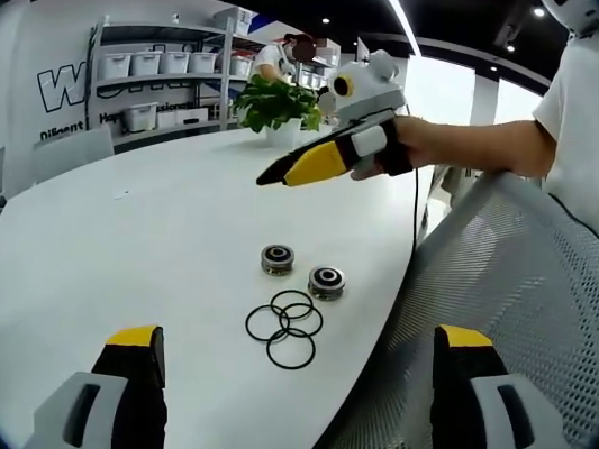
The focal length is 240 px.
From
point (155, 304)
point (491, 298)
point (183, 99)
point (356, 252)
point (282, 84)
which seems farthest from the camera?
point (183, 99)

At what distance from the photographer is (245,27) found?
211.2cm

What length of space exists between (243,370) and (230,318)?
0.06m

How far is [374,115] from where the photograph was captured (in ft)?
0.70

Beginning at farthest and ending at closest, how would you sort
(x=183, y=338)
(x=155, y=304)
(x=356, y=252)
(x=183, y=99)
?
(x=183, y=99) > (x=356, y=252) > (x=155, y=304) > (x=183, y=338)

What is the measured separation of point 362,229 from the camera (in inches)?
15.69

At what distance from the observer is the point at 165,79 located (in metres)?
1.69

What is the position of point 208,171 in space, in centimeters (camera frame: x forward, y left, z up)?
(62.7, 25.9, 15.0)

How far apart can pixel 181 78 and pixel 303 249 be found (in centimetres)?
237.4

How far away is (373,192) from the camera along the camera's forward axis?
1.857 ft

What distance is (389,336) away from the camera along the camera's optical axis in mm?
226

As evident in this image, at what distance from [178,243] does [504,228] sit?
424mm

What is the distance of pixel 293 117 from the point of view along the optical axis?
34.20 inches

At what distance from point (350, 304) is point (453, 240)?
16.8 centimetres

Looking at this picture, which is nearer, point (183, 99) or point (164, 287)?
point (164, 287)

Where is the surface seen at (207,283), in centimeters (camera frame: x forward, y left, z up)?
(26.0, 10.9, -6.9)

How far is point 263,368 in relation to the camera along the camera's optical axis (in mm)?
176

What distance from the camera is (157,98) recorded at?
6.990 ft

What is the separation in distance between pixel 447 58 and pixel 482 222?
614.7 centimetres

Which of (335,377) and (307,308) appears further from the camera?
(307,308)

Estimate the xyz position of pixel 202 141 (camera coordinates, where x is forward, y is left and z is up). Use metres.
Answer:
(1.020, 0.464, 0.392)

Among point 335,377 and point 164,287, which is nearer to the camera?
point 335,377

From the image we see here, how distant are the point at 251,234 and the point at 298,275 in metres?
0.11
